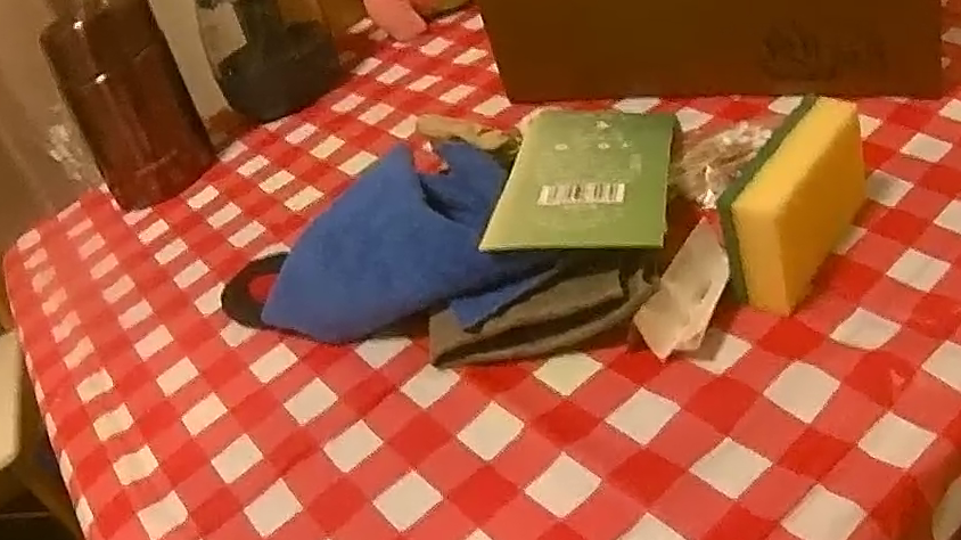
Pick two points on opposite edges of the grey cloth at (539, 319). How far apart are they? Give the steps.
Actual size: about 12.7 cm
Endpoints: (429, 355), (654, 282)
Size in pixels = sqrt((654 - 429)^2 + (355 - 282)^2) = 237 px
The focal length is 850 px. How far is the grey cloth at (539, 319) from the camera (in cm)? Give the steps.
Depth = focal length * actual size / size in pixels = 850 * 12.7 / 237 = 45.5 cm
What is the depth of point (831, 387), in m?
0.40
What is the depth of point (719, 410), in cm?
40.2
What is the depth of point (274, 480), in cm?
42.9
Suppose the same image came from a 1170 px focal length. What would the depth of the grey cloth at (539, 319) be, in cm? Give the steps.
Depth = focal length * actual size / size in pixels = 1170 * 12.7 / 237 = 62.7 cm
